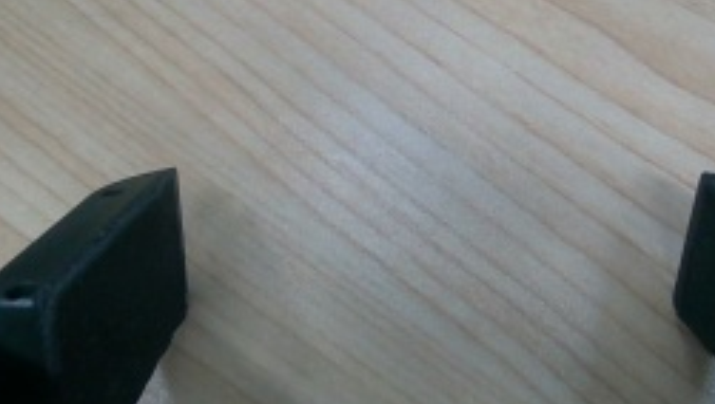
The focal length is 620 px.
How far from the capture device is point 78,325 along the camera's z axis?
64 mm

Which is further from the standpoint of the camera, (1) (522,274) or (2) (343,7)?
(2) (343,7)

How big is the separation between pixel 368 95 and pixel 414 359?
51mm

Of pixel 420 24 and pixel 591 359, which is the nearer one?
pixel 591 359

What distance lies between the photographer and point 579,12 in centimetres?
12.7

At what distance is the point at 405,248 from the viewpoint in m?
0.105

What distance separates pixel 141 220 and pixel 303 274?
0.034 meters

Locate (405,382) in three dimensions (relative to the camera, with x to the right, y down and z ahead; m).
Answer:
(0.008, 0.028, 0.096)

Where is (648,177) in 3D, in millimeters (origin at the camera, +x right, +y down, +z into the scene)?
(52, -4, 110)

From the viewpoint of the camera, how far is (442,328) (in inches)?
3.91

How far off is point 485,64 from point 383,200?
36mm

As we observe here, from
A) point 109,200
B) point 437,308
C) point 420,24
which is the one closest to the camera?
point 109,200

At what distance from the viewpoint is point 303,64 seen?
0.402 ft

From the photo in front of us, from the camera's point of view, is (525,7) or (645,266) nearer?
(645,266)

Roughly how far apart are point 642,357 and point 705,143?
4.4 centimetres

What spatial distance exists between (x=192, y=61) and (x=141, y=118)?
1.6cm

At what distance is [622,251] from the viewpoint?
10.4cm

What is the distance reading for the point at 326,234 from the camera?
107mm

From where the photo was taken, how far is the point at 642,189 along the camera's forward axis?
0.358 ft

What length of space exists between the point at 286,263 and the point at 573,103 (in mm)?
62

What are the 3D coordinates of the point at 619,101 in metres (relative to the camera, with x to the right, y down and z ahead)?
(0.050, -0.019, 0.117)

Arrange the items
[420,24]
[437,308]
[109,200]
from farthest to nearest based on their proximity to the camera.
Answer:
[420,24], [437,308], [109,200]

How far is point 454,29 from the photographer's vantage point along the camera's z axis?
126mm
